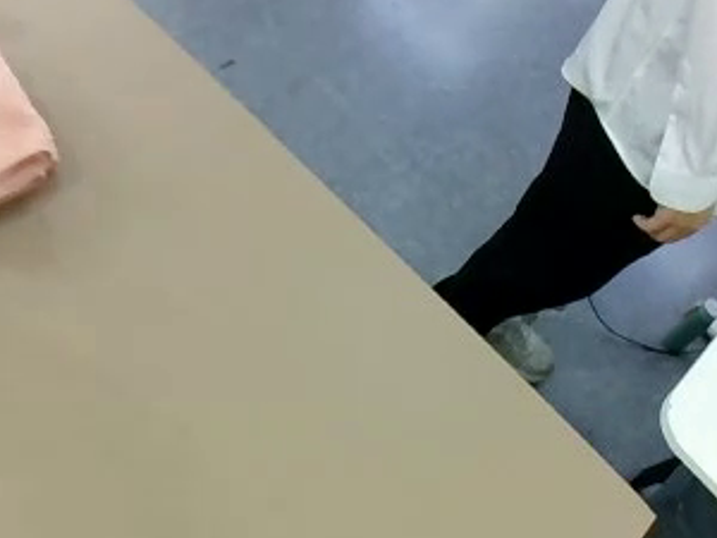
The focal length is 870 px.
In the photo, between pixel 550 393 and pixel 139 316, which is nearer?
pixel 139 316

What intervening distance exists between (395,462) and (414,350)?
0.120m

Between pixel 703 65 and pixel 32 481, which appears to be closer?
pixel 32 481

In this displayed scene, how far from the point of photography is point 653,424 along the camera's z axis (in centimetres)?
193.1

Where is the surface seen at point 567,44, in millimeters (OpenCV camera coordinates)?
(636, -708, 2571)

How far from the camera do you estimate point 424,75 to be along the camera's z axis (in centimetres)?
232.1

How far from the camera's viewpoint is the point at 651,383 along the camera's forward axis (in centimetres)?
199.3

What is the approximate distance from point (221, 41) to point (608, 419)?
4.459ft

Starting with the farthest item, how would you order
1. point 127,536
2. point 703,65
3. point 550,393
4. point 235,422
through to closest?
point 550,393
point 703,65
point 235,422
point 127,536

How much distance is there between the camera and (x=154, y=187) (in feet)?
2.841

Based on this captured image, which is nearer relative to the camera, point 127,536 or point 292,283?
point 127,536

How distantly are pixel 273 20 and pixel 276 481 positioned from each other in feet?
5.881

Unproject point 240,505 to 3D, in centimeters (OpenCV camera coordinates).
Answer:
(-10.3, 20.1, 71.5)

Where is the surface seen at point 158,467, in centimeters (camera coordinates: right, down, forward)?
(-17.3, 16.7, 71.6)

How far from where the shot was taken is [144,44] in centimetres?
96.5

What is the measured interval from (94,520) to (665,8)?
769mm

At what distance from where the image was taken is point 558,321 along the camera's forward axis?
6.652 feet

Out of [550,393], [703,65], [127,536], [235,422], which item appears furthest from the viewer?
[550,393]

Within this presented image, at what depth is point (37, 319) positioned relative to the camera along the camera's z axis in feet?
2.497

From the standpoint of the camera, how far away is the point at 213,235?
2.792ft

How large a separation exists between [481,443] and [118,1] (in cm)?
67.1

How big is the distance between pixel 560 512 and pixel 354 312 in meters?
0.279

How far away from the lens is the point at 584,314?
2058 mm
